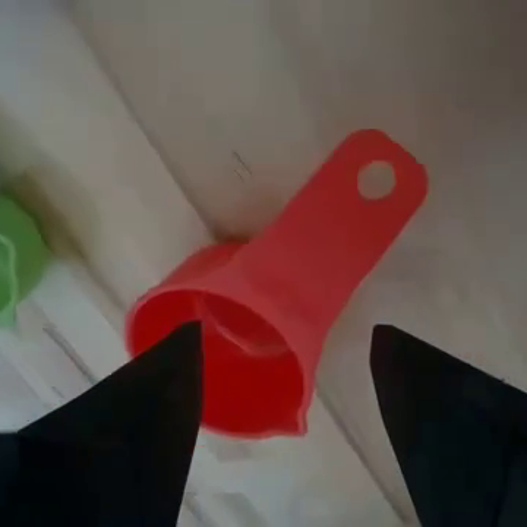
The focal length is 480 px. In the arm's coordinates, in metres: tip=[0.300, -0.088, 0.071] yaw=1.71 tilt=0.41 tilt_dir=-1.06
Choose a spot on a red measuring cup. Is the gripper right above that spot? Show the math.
Red measuring cup: pixel (267, 287)
Where the gripper would land: (332, 287)
Offset right in the picture ≈ -0.016 m
Offset up in the picture ≈ 0.000 m
Picture right, in the arm's axes = (cos(yaw), sin(yaw)) = (cos(1.71), sin(1.71)) = (-0.139, 0.990)
Picture up, in the arm's axes = (-sin(yaw), cos(yaw)) = (-0.990, -0.139)
Move = offset right × picture right + offset up × picture up = -0.016 × (-0.139, 0.990) + 0.000 × (-0.990, -0.139) = (0.002, -0.016) m
Target = tip + move = (0.300, -0.088) + (0.002, -0.016) = (0.302, -0.104) m
Distance to move = √(0.002² + (-0.016)²) = 0.016 m
Lined up (within 0.02 m)? 0.016 < 0.02, so yes
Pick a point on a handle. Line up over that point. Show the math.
Handle: pixel (305, 262)
Where the gripper would land: (332, 287)
Offset right in the picture ≈ -0.008 m
Offset up in the picture ≈ 0.007 m
Picture right, in the arm's axes = (cos(yaw), sin(yaw)) = (cos(1.71), sin(1.71)) = (-0.139, 0.990)
Picture up, in the arm's axes = (-sin(yaw), cos(yaw)) = (-0.990, -0.139)
Move = offset right × picture right + offset up × picture up = -0.008 × (-0.139, 0.990) + 0.007 × (-0.990, -0.139) = (-0.006, -0.009) m
Target = tip + move = (0.300, -0.088) + (-0.006, -0.009) = (0.294, -0.097) m
Distance to move = √((-0.006)² + (-0.009)²) = 0.011 m
Already lined up (within 0.02 m)? 0.011 < 0.02, so yes
